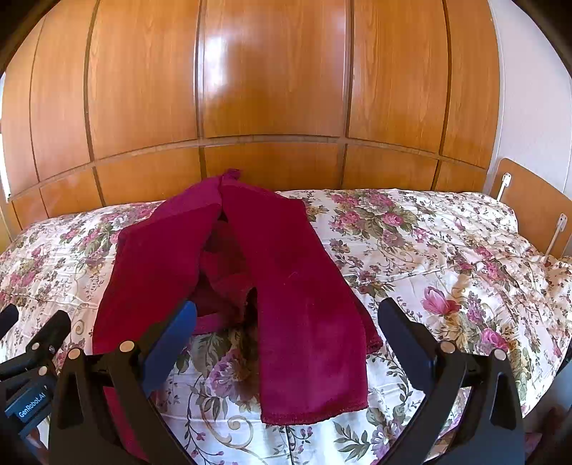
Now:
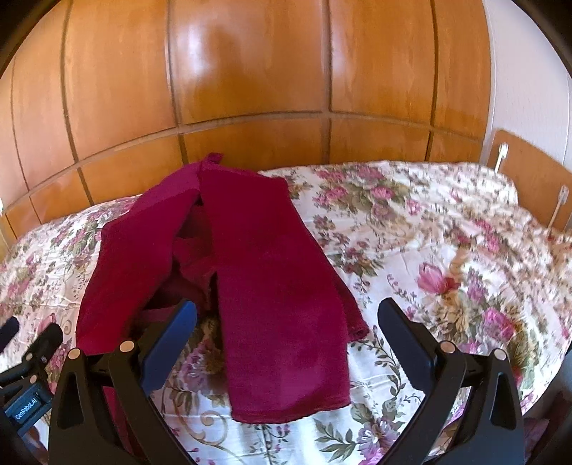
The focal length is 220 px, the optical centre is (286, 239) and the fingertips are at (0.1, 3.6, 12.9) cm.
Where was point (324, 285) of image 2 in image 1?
[344, 303]
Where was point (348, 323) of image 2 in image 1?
[367, 337]
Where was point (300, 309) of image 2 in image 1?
[324, 323]
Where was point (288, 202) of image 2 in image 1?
[307, 225]
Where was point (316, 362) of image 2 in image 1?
[341, 370]
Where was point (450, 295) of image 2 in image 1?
[452, 316]
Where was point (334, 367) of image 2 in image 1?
[356, 375]
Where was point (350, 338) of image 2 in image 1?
[366, 350]
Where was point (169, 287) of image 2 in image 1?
[196, 298]
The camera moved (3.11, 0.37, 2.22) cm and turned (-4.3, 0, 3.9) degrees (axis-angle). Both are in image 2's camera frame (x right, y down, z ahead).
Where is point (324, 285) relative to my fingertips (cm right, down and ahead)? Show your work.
Same point in image 1: (344, 303)
Lens distortion: too large to triangulate
Depth ≈ 20.3 cm
Right of the camera ≈ 3.6 cm
Down from the camera ≈ 4.4 cm
From the fingertips = (right, down, depth) - fingertips = (3.6, 4.4, 20.3) - (0.1, 3.6, 12.9) = (3.5, 0.8, 7.4) cm
Between the fingers? no
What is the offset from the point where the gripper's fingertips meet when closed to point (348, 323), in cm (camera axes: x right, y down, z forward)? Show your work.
Same point in image 1: (367, 337)
Lens distortion: too large to triangulate
Depth ≈ 17.9 cm
Right of the camera ≈ 5.5 cm
Down from the camera ≈ 7.4 cm
From the fingertips = (right, down, depth) - fingertips = (5.5, 7.4, 17.9) - (0.1, 3.6, 12.9) = (5.4, 3.8, 5.0) cm
Between the fingers? no
